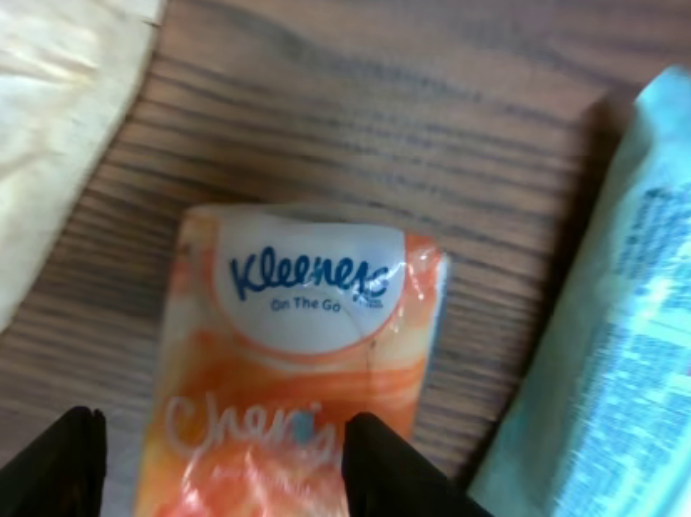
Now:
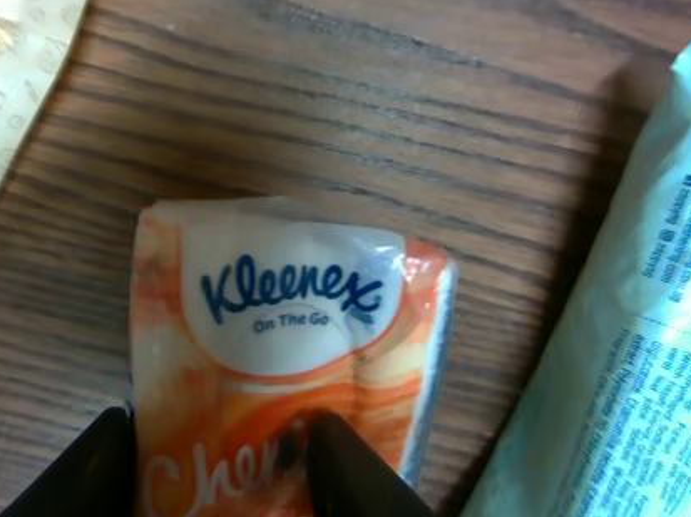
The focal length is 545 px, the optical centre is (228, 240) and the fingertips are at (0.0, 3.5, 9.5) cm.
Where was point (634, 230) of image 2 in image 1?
[607, 235]
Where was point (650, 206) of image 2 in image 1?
[619, 216]
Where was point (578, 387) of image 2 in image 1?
[564, 372]
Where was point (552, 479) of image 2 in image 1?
[544, 452]
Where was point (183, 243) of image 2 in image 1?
[217, 232]
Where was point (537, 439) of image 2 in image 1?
[533, 420]
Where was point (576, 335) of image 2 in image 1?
[563, 328]
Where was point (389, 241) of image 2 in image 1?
[392, 238]
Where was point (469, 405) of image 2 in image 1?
[474, 392]
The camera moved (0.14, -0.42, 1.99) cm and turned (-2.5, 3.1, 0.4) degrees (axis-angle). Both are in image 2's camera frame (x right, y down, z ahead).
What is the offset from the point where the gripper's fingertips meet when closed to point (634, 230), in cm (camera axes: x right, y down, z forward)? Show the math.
In image 1: (607, 235)
Lens distortion: small
With the camera's turn undone = (607, 235) rotated by (2.5, -3.1, -0.4) degrees = (565, 209)
Disparity in x = 565 - 634 = -69 px
Pixels from centre = 565 - 228 = 337 px
Depth = (focal length * move right - pixels from centre * move ahead) / disparity = (545 * 0.14 - 337 * 1.99) / (-69) = (76.3 - 670.63) / (-69) = -594.33 / (-69) = 8.6 cm
Right of the camera = (x - centre x) * depth / focal length = (634 - 228) * 8.6 / 545 = 6.4 cm
Down from the camera = (y - centre y) * depth / focal length = (230 - 240) * 8.6 / 545 = -0.2 cm
Offset = (right, down, depth) - fingertips = (6.4, -0.2, 8.6) - (0.0, 3.5, 9.5) = (6.4, -3.7, -0.9) cm
Would closing now pinch that exact spot? no
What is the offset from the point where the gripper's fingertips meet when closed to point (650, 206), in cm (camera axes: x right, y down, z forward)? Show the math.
In image 1: (619, 216)
Lens distortion: small
With the camera's turn undone = (619, 216) rotated by (2.5, -3.1, -0.4) degrees = (577, 191)
Disparity in x = 577 - 650 = -73 px
Pixels from centre = 577 - 228 = 349 px
Depth = (focal length * move right - pixels from centre * move ahead) / disparity = (545 * 0.14 - 349 * 1.99) / (-73) = (76.3 - 694.51) / (-73) = -618.21 / (-73) = 8.5 cm
Right of the camera = (x - centre x) * depth / focal length = (650 - 228) * 8.5 / 545 = 6.6 cm
Down from the camera = (y - centre y) * depth / focal length = (206 - 240) * 8.5 / 545 = -0.5 cm
Offset = (right, down, depth) - fingertips = (6.6, -0.5, 8.5) - (0.0, 3.5, 9.5) = (6.6, -4.0, -1.0) cm
Would closing now pinch that exact spot? no
